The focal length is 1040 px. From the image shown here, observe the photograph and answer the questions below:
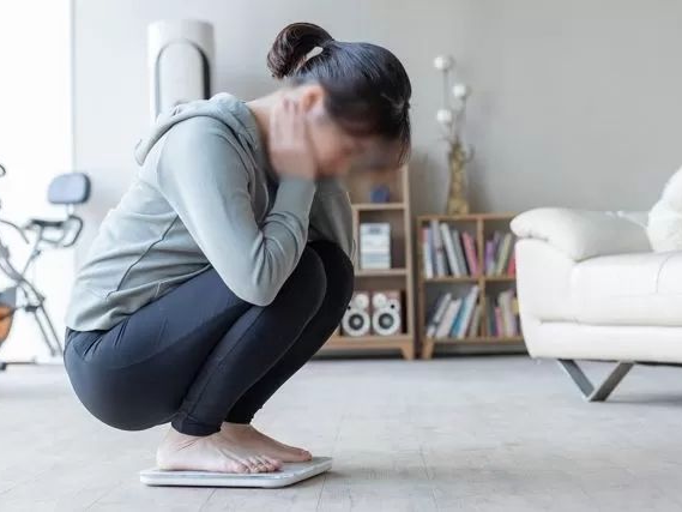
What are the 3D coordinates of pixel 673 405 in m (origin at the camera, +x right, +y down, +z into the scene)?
(0.90, 0.40, 2.78)

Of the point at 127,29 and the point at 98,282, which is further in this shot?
the point at 127,29

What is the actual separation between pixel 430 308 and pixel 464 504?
3825mm

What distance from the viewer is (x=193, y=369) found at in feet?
5.23

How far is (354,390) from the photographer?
354cm

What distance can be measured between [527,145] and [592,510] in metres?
4.23

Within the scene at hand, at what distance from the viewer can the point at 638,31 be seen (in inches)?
215

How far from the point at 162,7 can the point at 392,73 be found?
173 inches

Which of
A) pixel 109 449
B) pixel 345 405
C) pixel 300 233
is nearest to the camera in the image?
pixel 300 233

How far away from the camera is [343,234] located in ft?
5.81

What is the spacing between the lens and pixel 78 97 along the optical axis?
218 inches

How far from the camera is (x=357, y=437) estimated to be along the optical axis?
2289 mm

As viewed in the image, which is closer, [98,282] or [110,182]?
[98,282]

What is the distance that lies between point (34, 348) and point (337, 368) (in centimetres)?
180

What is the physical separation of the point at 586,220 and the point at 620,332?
0.49 metres

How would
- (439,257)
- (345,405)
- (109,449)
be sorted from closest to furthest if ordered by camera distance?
(109,449) < (345,405) < (439,257)

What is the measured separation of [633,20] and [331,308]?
4245 millimetres

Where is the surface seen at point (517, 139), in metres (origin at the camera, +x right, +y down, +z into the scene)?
(0.94, -0.62, 5.50)

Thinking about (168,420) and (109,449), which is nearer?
(168,420)

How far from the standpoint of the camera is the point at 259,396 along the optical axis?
178cm

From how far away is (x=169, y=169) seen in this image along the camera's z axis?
1.53 metres

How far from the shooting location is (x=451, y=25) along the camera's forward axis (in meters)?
5.52

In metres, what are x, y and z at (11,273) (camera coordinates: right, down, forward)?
(-1.60, 0.09, 5.09)
